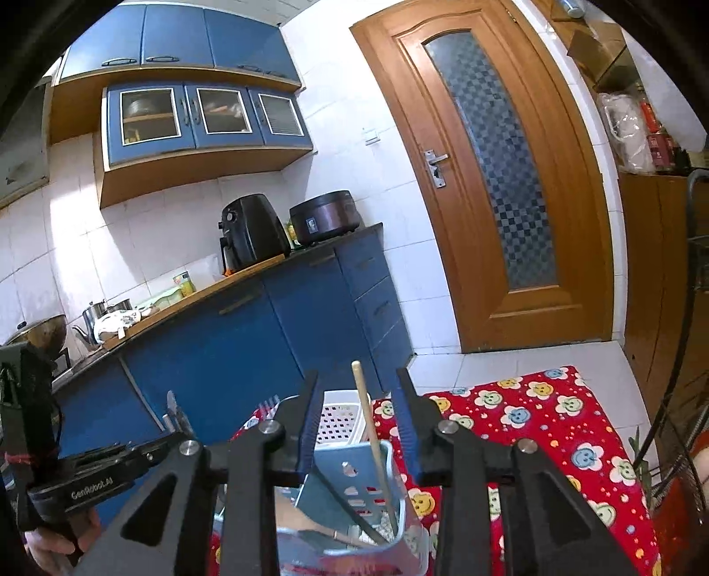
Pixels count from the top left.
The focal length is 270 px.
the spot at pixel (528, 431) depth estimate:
24.5 centimetres
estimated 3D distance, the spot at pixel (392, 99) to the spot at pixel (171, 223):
118.2 centimetres
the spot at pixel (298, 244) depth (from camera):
131.8 centimetres
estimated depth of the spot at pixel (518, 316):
115.9 centimetres
